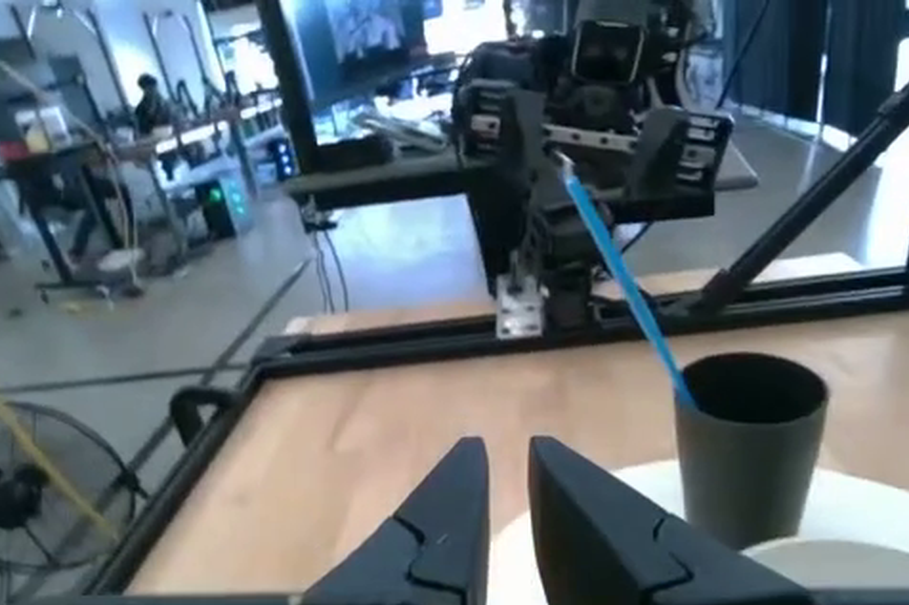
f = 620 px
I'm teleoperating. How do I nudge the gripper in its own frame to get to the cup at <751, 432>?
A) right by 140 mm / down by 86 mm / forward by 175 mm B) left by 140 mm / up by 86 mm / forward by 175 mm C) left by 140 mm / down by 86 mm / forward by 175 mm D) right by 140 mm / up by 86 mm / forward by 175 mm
A)
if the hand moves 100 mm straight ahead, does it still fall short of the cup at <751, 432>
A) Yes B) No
A)
